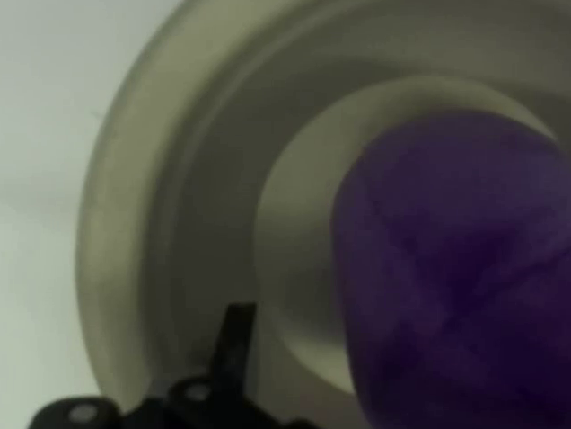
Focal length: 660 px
Which is closer to where the photo was taken from, the spot at (61, 294) or the bowl seen at (156, 109)? -> the bowl seen at (156, 109)
From the bowl seen at (156, 109), how far is the toy seen at (511, 297)? Report lengths in centimetres. -> 8.5 cm
Calculate the distance from the spot at (232, 192) to the spot at (153, 278). Report lengths in centimetres. -> 2.9 cm
Please report the distance between the lens and the spot at (64, 254). Report lengths in centimetres. -> 17.2 cm
How far is it from the spot at (269, 91) over to the spot at (61, 294)? Report lengths in centimetres. -> 7.6 cm
Please report the distance between the lens and the toy seen at (511, 297). Report lengths in centimetres. -> 11.4 cm
Estimate the distance between the camera and the spot at (153, 278). Report lengths in centimetres. -> 15.6 cm
